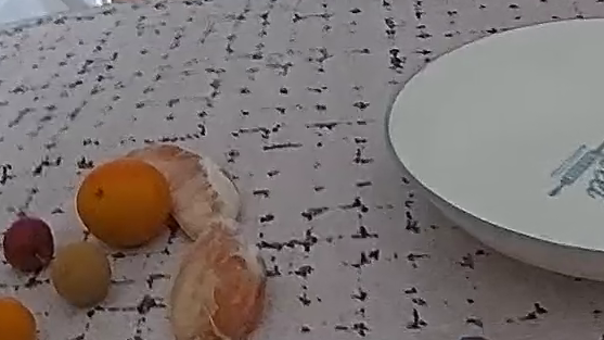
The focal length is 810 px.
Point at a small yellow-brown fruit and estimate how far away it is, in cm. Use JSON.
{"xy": [80, 265], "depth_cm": 33.5}
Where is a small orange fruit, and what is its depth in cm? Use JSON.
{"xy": [121, 201], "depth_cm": 35.9}
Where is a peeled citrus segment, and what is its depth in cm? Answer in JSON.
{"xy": [218, 285], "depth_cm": 30.5}
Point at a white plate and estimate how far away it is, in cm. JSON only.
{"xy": [592, 148], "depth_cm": 34.7}
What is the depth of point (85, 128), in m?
0.483
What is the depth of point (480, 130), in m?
0.366
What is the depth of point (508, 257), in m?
0.304
